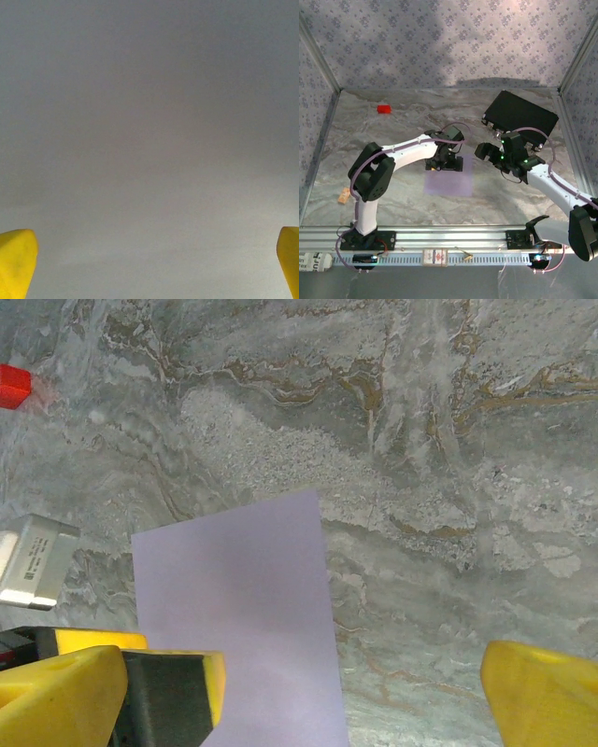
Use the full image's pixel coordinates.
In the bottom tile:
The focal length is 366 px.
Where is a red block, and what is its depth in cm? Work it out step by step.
Pixel: (14, 385)
Endpoints: (16, 367), (16, 408)
Size in pixels = 408 - 367 = 41 px
Actual size ≈ 5.5 cm
Depth = focal length × actual size / size in pixels = 366 × 5.5 / 41 = 49.1 cm
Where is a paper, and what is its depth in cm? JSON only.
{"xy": [235, 607], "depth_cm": 24.7}
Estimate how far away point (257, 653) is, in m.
0.235
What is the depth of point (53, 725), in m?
0.069
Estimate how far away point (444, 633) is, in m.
0.169
